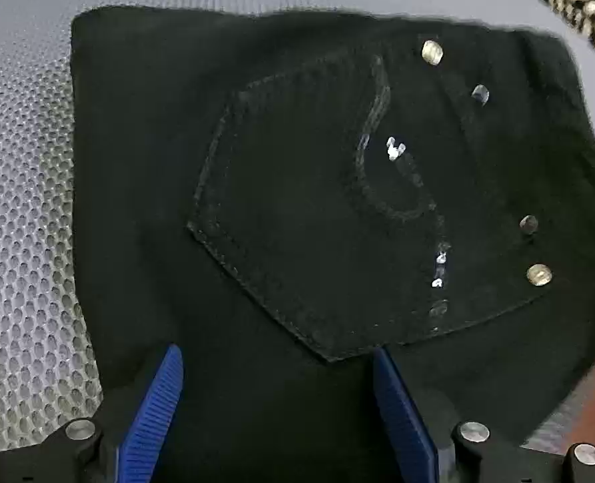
<question>Tell which is farther away: the point at 479,382 or the point at 314,3.</question>
<answer>The point at 314,3.</answer>
<question>Pick the farther one: the point at 454,454 or the point at 62,180.</question>
<answer>The point at 62,180.</answer>
<question>I'd like the distance from the camera to the black pants at 314,206. Use cm.</question>
<answer>13.8 cm.</answer>
<question>How far is the point at 454,454 from the black pants at 314,206, in cm?</question>
<answer>9.1 cm.</answer>
<question>How far back from the lens is the point at 2,286, in cm?</question>
<answer>12.2 cm.</answer>
<question>Find the depth of the point at 465,257. Use cm.</question>
<answer>14.7 cm.</answer>
<question>What's the range from the camera to the point at 588,234, in cm?</question>
<answer>16.6 cm.</answer>
